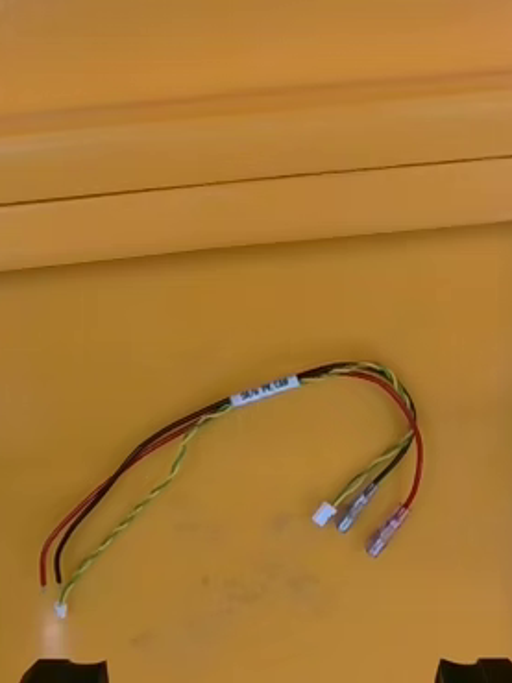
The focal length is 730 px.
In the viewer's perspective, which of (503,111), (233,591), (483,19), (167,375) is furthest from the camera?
(233,591)

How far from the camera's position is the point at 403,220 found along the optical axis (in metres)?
0.172

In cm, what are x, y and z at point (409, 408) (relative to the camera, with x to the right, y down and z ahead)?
(5.3, 2.3, 25.3)

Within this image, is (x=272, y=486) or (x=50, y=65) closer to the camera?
(x=50, y=65)

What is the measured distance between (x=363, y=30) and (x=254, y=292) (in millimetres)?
88

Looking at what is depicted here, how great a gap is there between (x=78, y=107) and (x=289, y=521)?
6.30 inches

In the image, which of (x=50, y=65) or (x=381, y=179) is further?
(x=50, y=65)

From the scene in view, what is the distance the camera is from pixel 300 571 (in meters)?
0.276

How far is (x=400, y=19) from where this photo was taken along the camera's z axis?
0.712 feet

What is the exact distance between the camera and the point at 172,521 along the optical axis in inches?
10.56

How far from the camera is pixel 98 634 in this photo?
0.929 feet

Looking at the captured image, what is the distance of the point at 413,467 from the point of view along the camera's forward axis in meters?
0.264

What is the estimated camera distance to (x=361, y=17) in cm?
21.7

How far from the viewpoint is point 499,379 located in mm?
255

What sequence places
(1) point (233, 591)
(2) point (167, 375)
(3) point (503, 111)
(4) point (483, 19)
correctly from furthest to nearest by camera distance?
(1) point (233, 591) → (2) point (167, 375) → (4) point (483, 19) → (3) point (503, 111)

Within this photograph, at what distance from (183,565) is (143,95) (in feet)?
0.550

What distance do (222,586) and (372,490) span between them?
0.225 feet

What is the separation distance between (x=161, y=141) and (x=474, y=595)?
213mm

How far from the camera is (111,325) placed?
24.5 cm

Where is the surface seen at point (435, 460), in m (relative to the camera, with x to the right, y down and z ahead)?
(0.065, 0.043, 0.264)

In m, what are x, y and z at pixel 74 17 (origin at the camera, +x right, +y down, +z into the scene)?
(-0.054, -0.096, 0.215)

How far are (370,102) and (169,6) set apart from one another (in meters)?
0.084

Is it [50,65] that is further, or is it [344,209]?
[50,65]
